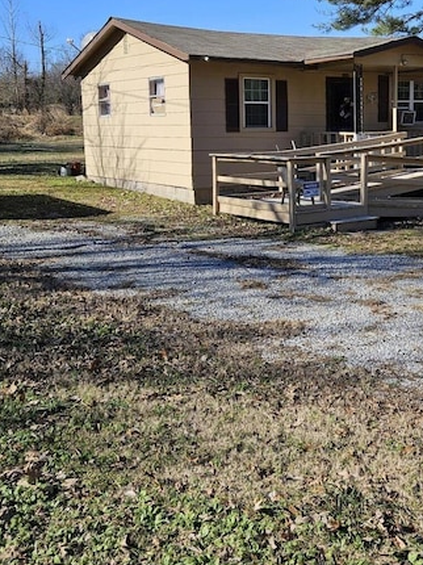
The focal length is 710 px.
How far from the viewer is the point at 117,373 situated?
4.92 m

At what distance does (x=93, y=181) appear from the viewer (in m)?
18.6

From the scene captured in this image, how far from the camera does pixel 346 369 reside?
487 centimetres

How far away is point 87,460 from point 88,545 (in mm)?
728

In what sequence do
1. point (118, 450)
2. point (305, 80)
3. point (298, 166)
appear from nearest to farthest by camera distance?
point (118, 450) < point (298, 166) < point (305, 80)

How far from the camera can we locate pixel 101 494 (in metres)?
3.40

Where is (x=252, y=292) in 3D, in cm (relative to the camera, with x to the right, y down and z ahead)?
(42, 9, 720)

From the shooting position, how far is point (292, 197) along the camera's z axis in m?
10.6

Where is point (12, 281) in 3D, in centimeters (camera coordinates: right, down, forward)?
(-206, -3, 777)

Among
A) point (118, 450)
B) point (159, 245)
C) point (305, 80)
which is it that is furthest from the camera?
point (305, 80)

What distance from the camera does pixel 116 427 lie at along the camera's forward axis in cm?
406

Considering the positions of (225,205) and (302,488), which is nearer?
(302,488)

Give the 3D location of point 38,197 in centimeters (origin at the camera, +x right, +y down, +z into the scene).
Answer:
(-364, -183, 1560)

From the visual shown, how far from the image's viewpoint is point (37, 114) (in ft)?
139

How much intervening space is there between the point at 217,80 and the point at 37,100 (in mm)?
36653

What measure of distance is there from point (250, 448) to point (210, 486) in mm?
402

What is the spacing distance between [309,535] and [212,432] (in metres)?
1.06

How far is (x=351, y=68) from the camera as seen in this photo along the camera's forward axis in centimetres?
1470

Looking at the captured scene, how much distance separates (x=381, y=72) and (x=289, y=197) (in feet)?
19.9

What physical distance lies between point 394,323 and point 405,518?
3.02 meters

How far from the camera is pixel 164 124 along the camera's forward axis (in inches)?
567

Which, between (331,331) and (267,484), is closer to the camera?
(267,484)
